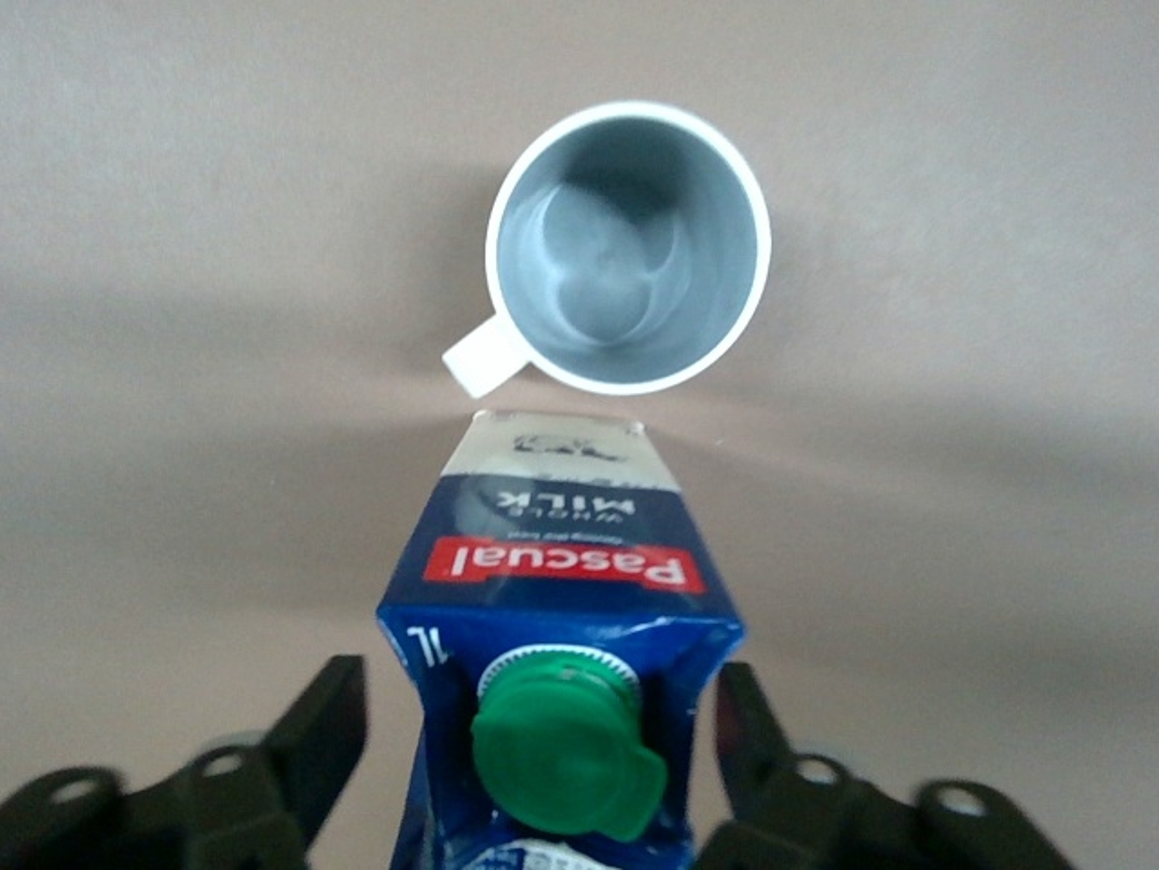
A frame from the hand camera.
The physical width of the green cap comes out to 31 millimetres.
